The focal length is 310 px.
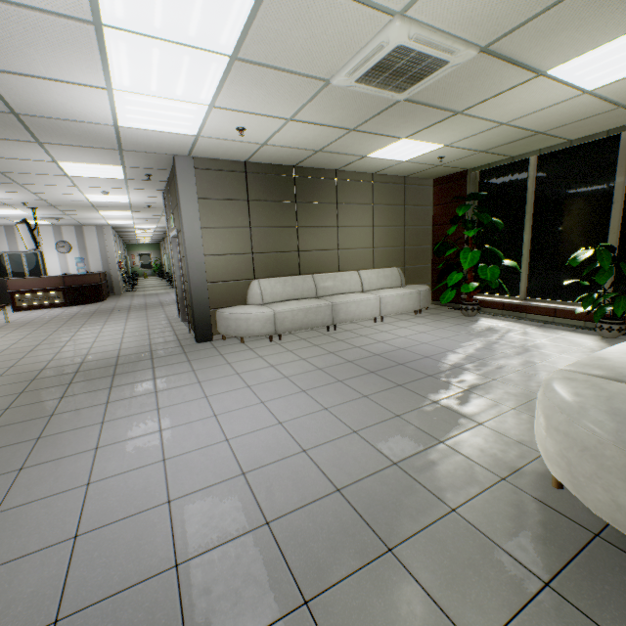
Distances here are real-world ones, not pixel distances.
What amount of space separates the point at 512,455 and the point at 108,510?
112 inches

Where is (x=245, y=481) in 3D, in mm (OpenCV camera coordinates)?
(-473, 1192, 2211)

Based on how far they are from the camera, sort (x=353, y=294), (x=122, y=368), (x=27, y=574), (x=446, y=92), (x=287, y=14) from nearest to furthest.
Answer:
1. (x=27, y=574)
2. (x=287, y=14)
3. (x=446, y=92)
4. (x=122, y=368)
5. (x=353, y=294)

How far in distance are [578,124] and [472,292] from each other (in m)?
3.27

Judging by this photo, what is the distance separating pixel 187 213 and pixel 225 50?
320 centimetres

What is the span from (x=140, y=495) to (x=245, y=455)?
75cm

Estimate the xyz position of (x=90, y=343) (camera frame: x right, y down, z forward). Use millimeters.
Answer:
(-4438, 614, 6242)

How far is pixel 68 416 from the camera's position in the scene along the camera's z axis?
10.8ft

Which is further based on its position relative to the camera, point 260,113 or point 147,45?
point 260,113

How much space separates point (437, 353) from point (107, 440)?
13.7 feet

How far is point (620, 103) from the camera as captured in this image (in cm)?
410

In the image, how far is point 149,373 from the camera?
4.45 m

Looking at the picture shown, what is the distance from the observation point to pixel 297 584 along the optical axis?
1507 mm

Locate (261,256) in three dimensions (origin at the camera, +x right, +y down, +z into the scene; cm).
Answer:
(-102, -112, 625)

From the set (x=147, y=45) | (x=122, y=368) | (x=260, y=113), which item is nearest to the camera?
(x=147, y=45)

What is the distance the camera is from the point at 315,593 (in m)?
1.46

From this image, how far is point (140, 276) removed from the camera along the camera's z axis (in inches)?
1238

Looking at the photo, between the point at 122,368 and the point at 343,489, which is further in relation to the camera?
the point at 122,368

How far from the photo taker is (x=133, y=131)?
4.23 m

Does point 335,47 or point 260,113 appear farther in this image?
point 260,113

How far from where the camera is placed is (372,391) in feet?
11.5

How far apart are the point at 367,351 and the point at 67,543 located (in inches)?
154

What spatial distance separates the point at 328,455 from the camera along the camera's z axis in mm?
2455
